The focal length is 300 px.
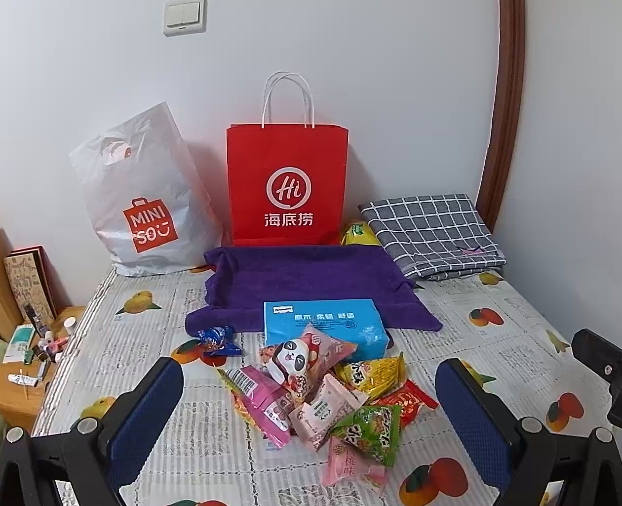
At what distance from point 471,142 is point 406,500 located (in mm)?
815

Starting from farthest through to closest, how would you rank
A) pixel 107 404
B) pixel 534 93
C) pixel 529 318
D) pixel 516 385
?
1. pixel 534 93
2. pixel 529 318
3. pixel 516 385
4. pixel 107 404

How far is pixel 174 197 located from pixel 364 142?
429 millimetres

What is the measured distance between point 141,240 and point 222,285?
188 mm

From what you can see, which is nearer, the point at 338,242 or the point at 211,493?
the point at 211,493

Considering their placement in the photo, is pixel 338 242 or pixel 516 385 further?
pixel 338 242

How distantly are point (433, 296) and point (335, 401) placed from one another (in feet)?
1.107

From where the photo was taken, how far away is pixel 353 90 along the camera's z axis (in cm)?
59.8

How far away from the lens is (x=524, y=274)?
0.680 m

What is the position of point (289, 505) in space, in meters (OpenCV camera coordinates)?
(-0.020, 0.238, 0.213)

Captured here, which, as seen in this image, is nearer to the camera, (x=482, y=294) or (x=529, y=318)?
(x=529, y=318)

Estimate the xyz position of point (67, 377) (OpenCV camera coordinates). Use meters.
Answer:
(-0.352, 0.172, 0.303)

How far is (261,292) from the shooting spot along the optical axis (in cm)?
52.6

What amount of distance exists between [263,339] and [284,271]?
7.33 inches

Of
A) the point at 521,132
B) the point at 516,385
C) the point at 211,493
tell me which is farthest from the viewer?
the point at 521,132

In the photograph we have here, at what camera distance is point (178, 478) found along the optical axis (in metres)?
0.223

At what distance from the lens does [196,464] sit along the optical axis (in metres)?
0.242

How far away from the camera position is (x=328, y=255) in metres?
0.624

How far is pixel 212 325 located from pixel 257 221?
0.803ft

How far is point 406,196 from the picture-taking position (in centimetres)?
74.9

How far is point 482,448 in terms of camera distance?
0.064 meters

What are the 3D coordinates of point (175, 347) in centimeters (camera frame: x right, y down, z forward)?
(-19.7, 13.5, 39.4)

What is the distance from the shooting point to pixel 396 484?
234mm
